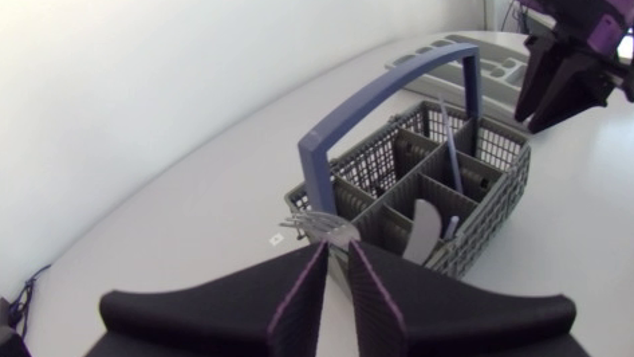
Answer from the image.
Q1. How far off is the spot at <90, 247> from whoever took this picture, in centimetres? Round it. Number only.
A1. 51

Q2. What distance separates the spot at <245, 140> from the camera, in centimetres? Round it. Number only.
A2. 63

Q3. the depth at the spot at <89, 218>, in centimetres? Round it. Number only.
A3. 56

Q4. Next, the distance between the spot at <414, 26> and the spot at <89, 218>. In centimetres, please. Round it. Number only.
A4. 117

